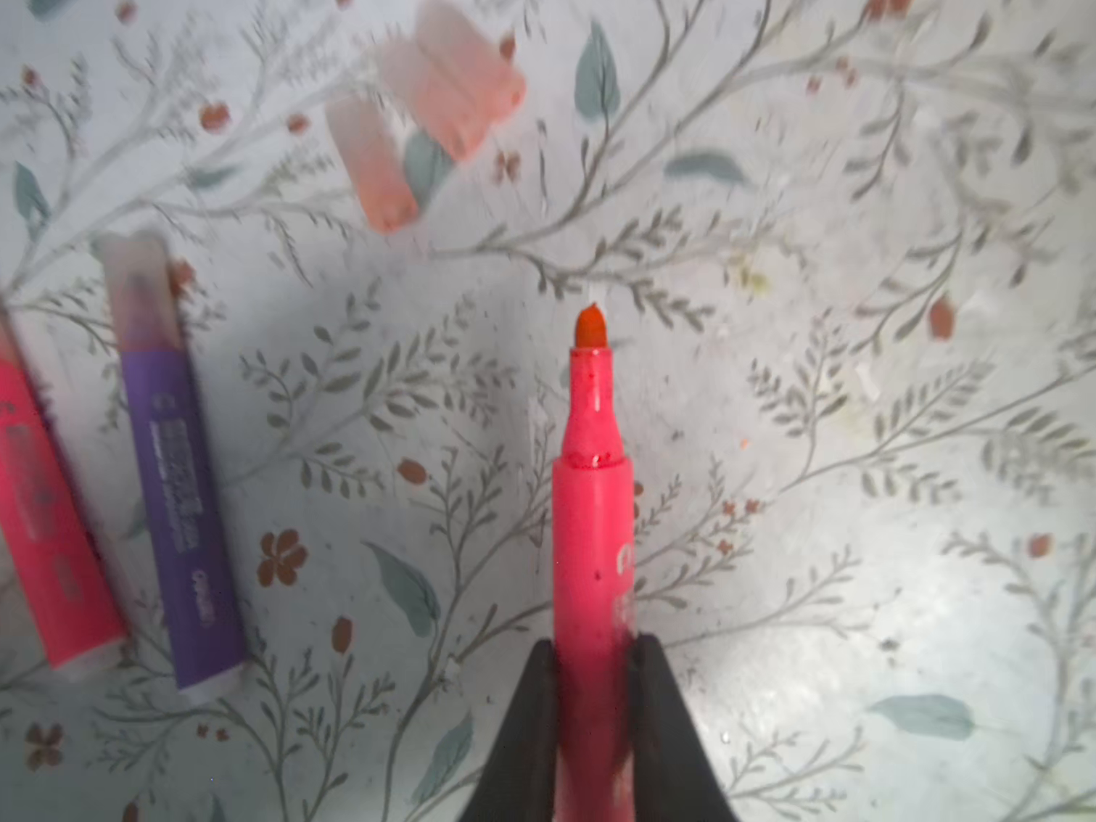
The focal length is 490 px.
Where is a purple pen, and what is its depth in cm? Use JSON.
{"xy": [159, 384], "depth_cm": 14.6}
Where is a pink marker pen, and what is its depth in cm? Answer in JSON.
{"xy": [28, 487], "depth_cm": 14.8}
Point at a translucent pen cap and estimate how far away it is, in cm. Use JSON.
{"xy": [135, 255], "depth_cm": 15.5}
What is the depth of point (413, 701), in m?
0.14
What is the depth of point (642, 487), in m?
0.14
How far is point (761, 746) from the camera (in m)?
0.13
